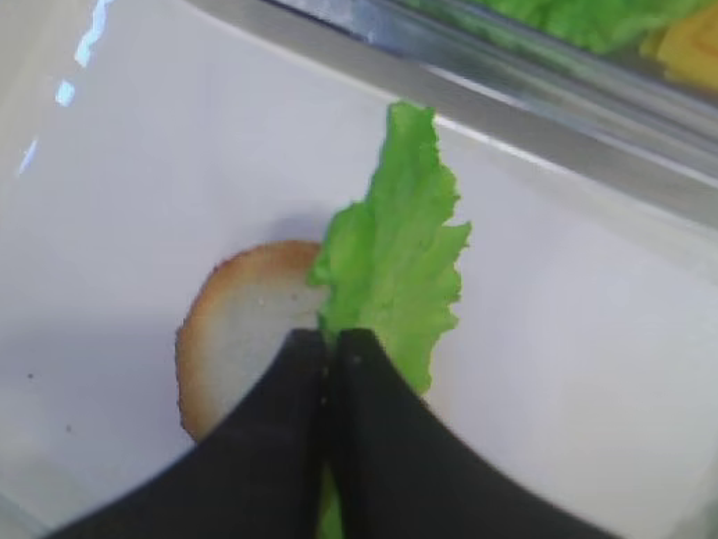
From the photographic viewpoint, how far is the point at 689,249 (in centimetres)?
25.2

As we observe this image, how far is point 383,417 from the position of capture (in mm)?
87

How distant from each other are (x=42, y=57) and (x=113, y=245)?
0.098 metres

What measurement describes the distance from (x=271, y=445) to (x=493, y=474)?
2.5 centimetres

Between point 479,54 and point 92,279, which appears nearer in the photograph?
point 479,54

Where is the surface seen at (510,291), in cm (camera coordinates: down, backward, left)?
(0.8, -26.0, -5.7)

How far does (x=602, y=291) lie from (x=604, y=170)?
0.044 meters

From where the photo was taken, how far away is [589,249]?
25.7 centimetres

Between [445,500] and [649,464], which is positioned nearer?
[445,500]

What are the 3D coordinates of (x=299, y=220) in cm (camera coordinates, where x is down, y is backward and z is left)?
(-2.0, -27.7, 2.5)

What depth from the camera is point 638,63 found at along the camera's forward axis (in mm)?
227

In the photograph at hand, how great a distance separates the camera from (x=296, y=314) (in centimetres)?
25.3

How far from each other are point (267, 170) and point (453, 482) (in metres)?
0.226

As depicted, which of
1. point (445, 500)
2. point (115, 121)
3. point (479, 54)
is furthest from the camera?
point (115, 121)

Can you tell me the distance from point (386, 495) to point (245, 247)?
0.723 feet

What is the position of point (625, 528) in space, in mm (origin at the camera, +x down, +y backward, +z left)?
(90, -245, -92)

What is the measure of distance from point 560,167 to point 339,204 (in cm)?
8.7

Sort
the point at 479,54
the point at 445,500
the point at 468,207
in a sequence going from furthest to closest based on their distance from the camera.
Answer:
the point at 468,207 → the point at 479,54 → the point at 445,500

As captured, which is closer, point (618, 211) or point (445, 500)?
point (445, 500)

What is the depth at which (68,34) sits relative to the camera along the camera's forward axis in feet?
1.006

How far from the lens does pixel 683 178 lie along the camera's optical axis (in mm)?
232

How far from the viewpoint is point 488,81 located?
0.246 meters

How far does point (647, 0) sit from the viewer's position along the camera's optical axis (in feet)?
0.744
